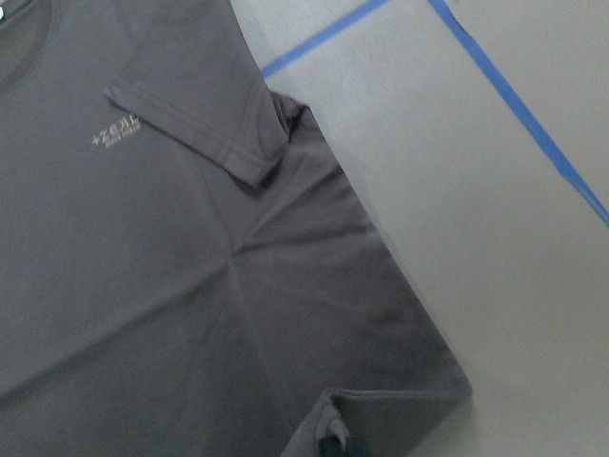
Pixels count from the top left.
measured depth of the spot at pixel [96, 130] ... 0.38 metres
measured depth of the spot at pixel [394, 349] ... 0.29 metres
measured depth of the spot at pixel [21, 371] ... 0.34 metres
